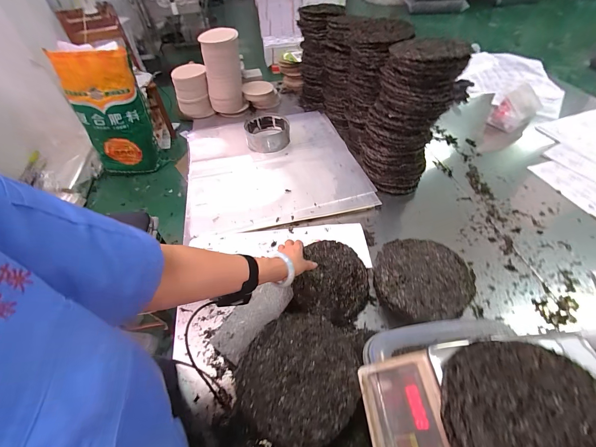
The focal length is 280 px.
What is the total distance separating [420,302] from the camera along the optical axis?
0.599m

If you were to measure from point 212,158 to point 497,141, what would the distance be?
1.317 metres

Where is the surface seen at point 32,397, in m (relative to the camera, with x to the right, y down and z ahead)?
(-0.162, 0.106, 0.167)

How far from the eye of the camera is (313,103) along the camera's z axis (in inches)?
55.95

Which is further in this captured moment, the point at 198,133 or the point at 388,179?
the point at 198,133

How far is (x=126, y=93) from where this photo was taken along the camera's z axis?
1623 millimetres

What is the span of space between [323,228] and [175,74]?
0.997 meters

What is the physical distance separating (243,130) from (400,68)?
726 millimetres

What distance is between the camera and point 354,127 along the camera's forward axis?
111.5cm

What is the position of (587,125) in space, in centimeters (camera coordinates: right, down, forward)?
(129.1, -43.6, 122.6)

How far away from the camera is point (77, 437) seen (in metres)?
0.180

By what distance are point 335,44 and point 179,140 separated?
1.701 meters

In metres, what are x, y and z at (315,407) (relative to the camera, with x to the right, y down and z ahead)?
(0.029, 0.305, 0.455)

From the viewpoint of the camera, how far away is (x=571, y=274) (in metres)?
0.773

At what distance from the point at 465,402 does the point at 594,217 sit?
3.263 feet

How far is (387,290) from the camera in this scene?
0.620m

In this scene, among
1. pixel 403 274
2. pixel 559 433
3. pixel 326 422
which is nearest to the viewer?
pixel 559 433

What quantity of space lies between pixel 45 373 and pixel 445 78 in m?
0.919

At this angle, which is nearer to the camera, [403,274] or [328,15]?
[403,274]

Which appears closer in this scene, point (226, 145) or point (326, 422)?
point (326, 422)

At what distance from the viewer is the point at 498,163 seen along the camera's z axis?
3.618 feet

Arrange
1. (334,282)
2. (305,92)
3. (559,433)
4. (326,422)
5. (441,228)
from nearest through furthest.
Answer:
(559,433), (326,422), (334,282), (441,228), (305,92)

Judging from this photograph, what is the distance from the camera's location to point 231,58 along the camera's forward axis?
1192 millimetres
